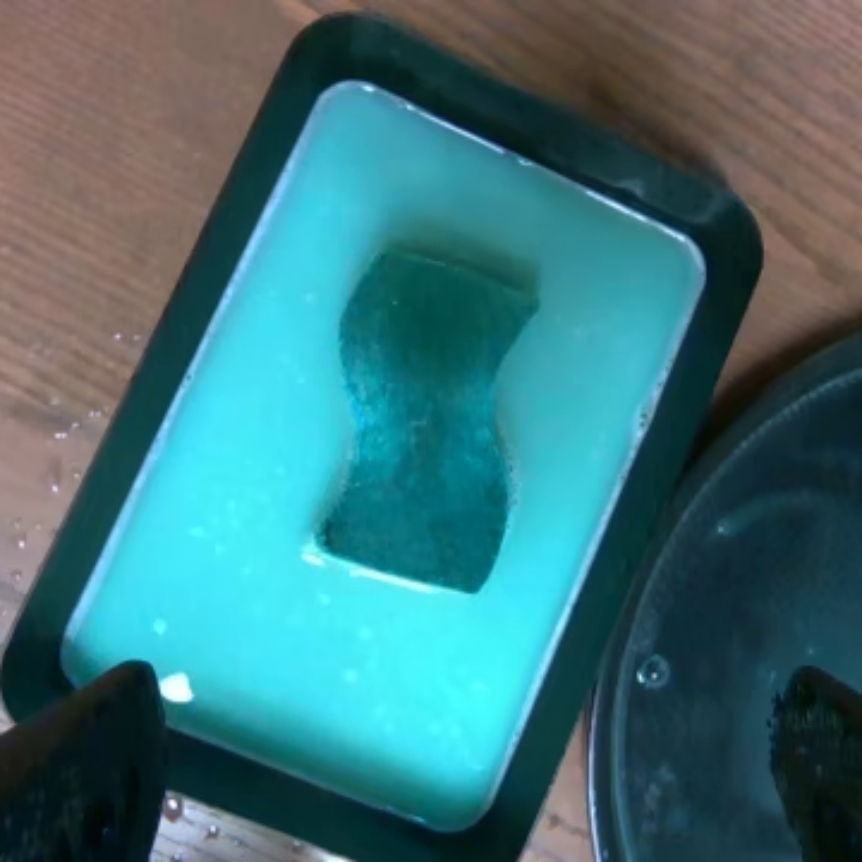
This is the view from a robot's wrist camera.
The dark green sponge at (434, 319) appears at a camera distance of 28.1 centimeters.
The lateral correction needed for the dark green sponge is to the left.
